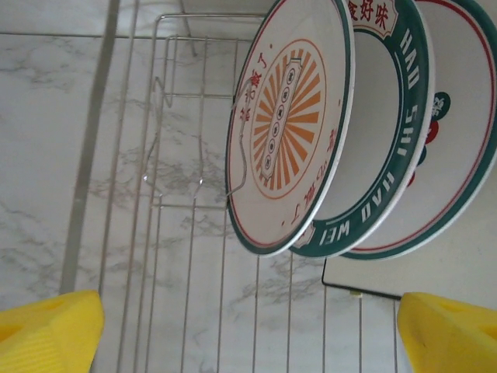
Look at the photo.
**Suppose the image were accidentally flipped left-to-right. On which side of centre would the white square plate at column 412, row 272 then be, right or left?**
left

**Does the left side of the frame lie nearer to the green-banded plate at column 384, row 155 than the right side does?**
no

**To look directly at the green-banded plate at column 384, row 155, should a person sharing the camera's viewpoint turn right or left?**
right

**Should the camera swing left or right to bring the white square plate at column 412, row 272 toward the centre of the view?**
right

